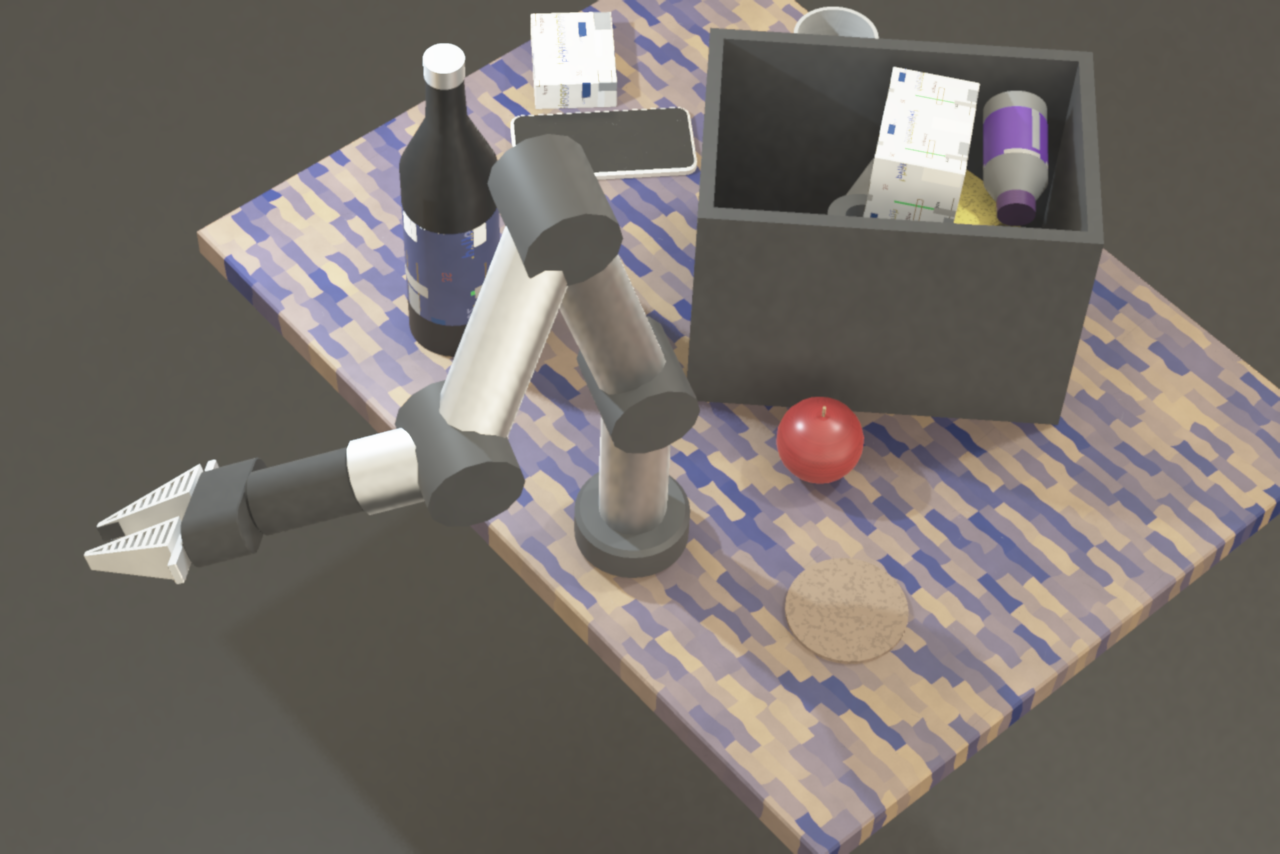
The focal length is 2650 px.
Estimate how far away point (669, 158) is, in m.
2.281
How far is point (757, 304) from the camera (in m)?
2.032
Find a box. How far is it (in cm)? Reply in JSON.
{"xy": [922, 148], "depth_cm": 198.8}
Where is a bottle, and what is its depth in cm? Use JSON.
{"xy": [1015, 154], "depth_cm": 203.7}
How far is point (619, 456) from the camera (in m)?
1.935
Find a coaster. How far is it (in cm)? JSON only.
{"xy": [846, 611], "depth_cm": 200.8}
